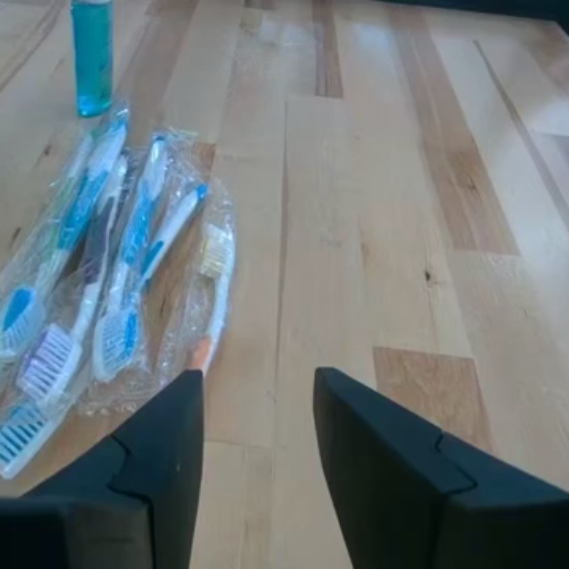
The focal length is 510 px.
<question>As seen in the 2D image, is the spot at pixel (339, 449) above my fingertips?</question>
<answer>No.</answer>
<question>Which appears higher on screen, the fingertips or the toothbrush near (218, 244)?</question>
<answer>In the picture, the toothbrush near (218, 244) appears higher than the fingertips.</answer>
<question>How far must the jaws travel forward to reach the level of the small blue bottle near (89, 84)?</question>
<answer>The small blue bottle near (89, 84): 25.6 cm.</answer>
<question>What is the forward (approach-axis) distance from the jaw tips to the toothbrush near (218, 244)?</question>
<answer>14.9 cm ahead.</answer>
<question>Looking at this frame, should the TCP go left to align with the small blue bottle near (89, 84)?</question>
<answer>Yes</answer>
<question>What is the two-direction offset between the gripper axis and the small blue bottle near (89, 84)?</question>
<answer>Shift 9.3 cm left and 6.7 cm up.</answer>
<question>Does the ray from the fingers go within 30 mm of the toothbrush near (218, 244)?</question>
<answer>Yes</answer>
